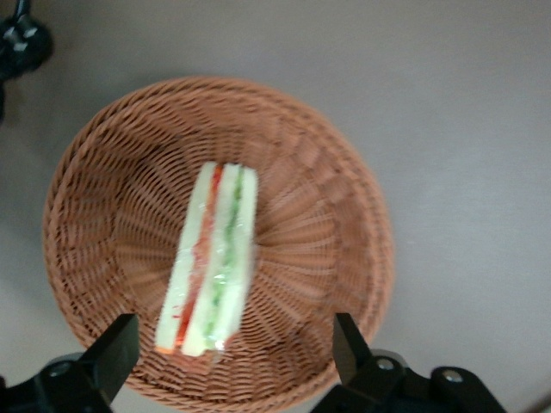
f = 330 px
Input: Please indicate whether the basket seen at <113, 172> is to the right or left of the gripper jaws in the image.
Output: Left
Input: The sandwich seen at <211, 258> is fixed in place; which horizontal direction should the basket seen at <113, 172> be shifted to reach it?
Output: Right
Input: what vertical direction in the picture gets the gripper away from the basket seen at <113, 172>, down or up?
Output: Down
